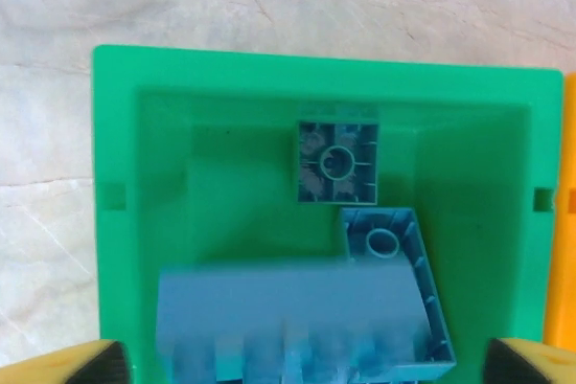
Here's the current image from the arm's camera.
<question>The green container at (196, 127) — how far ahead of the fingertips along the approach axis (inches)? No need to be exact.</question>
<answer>4in</answer>
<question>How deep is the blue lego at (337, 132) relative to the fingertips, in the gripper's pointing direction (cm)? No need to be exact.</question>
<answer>8cm</answer>
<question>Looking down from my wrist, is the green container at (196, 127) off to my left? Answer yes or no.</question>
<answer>Yes</answer>
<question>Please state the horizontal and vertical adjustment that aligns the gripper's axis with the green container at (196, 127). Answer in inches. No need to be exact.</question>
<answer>Left 2in / up 1in</answer>
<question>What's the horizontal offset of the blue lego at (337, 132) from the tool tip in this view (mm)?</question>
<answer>Right 13mm</answer>
